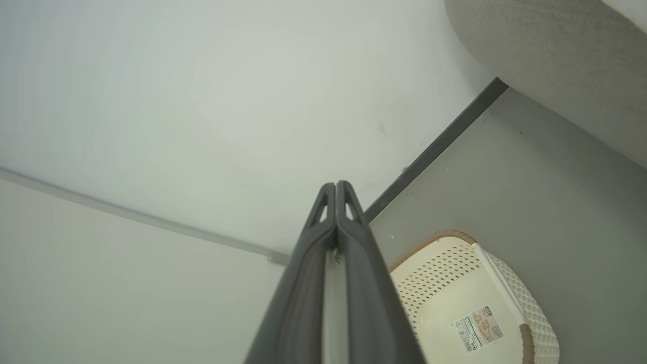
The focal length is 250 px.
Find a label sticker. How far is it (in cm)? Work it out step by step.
Position in the image: (477, 326)
Edges: (460, 338), (496, 320)
Span in the image = sqrt((496 - 460)^2 + (338 - 320)^2) = 40 px
Physical span ≈ 7.6 cm
Depth = focal length * physical span / span in the image = 250 * 7.6 / 40 = 47.5 cm
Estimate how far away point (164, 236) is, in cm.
76.8
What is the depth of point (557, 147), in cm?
44.8
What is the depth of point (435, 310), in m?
0.532
